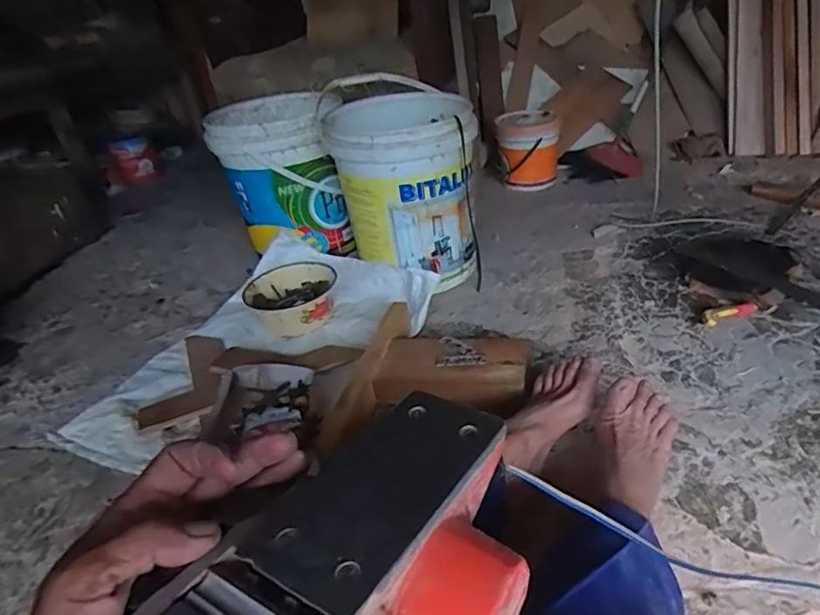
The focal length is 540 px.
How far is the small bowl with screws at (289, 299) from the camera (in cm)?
112.3
